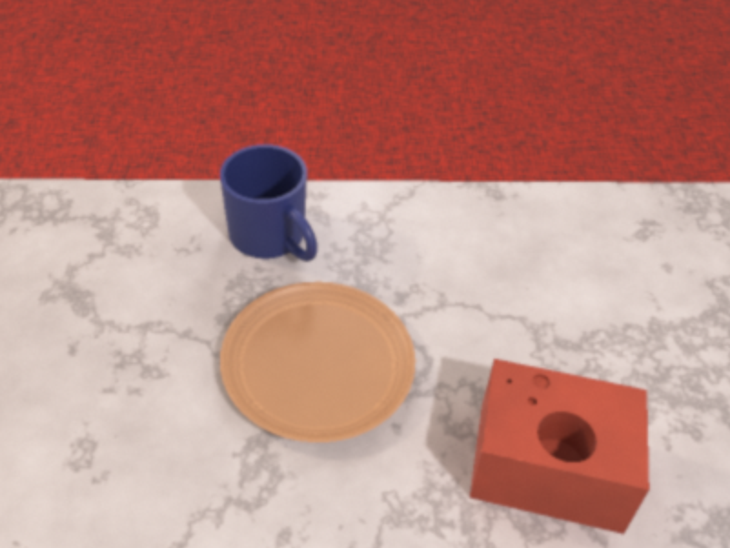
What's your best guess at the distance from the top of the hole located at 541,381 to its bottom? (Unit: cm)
0.3 cm
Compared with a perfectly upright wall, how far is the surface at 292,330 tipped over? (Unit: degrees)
90 deg
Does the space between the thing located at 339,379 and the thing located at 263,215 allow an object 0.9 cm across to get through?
yep
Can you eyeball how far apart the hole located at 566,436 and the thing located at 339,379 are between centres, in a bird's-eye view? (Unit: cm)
19.6 cm
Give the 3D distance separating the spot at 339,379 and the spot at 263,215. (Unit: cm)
15.4 cm
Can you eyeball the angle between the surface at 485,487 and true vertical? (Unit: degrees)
0 deg
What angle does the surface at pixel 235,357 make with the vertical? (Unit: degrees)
64 deg
